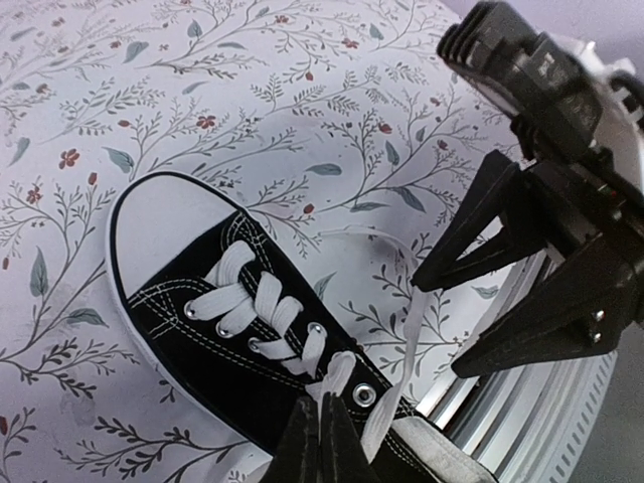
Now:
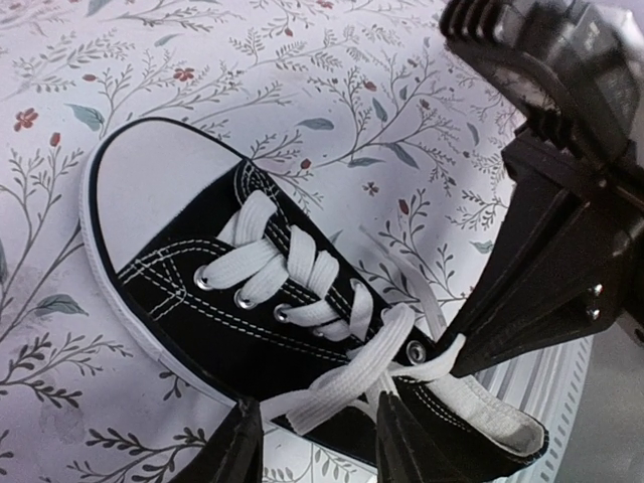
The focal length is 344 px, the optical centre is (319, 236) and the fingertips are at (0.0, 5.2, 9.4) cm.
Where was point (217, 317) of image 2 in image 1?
[202, 342]
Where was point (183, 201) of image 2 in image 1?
[179, 247]
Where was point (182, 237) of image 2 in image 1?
[176, 276]
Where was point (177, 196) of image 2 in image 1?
[175, 242]
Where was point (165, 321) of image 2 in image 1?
[161, 340]
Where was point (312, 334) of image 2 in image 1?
[280, 366]
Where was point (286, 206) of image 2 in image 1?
[270, 253]
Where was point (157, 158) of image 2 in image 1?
[162, 209]
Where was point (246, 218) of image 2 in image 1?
[224, 265]
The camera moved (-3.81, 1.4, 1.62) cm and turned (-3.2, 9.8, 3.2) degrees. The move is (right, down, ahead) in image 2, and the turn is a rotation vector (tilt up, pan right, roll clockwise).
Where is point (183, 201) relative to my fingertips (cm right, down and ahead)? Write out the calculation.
Same point in image 1: (179, 247)
Lens distortion: small
With the camera's turn undone = (179, 247) rotated by (3.2, -9.8, -3.2) degrees = (105, 238)
Disparity in x = 105 - 183 = -78 px
Pixels from centre = 105 - 319 = -214 px
Depth = (focal length × move right - pixels from centre × move ahead) / disparity = (344 × (-3.81) - (-214) × 1.62) / (-78) = (-1310.64 - (-346.68)) / (-78) = -963.96 / (-78) = 12.4 cm
Right of the camera ≈ -5.1 cm
Down from the camera ≈ -1.3 cm
From the fingertips = (right, down, depth) - fingertips = (-5.1, -1.3, 12.4) - (0.0, 5.2, 9.4) = (-5.1, -6.5, 3.0) cm
Would closing now pinch that exact spot? no
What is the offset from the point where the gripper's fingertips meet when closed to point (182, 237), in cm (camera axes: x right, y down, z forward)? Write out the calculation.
Same point in image 1: (176, 276)
Lens distortion: small
With the camera's turn undone = (176, 276) rotated by (3.2, -9.8, -3.2) degrees = (104, 270)
Disparity in x = 104 - 182 = -78 px
Pixels from centre = 104 - 319 = -215 px
Depth = (focal length × move right - pixels from centre × move ahead) / disparity = (344 × (-3.81) - (-215) × 1.62) / (-78) = (-1310.64 - (-348.3)) / (-78) = -962.34 / (-78) = 12.3 cm
Right of the camera ≈ -5.2 cm
Down from the camera ≈ 0.0 cm
From the fingertips = (right, down, depth) - fingertips = (-5.2, 0.0, 12.3) - (0.0, 5.2, 9.4) = (-5.2, -5.2, 2.9) cm
Would closing now pinch that exact spot? no
